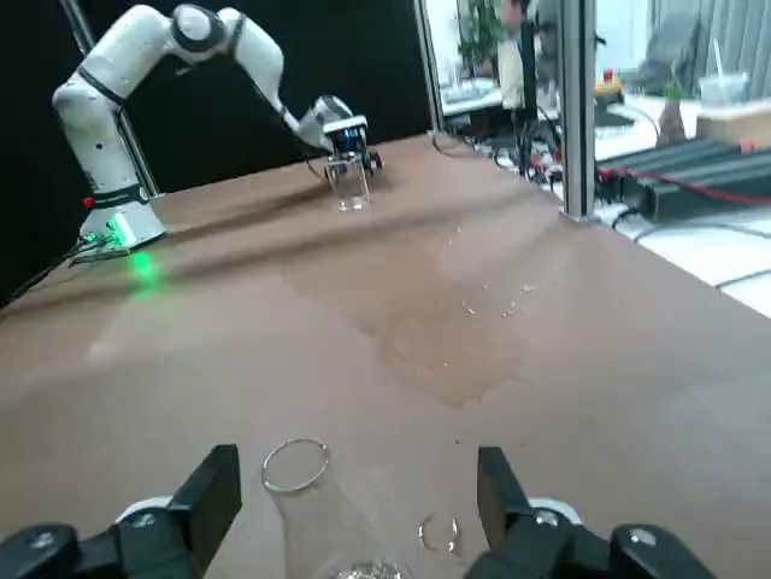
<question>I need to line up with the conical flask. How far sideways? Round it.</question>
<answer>The lateral move that lines the hand up with the conical flask is 0.03 m to the left.</answer>
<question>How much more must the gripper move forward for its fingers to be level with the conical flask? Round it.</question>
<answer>The approach-axis offset between the TCP and the conical flask is 0.18 m.</answer>
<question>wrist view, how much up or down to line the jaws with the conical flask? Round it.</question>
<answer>In the tool frame, the up-or-down offset from the tool line to the conical flask is 0.16 m down.</answer>
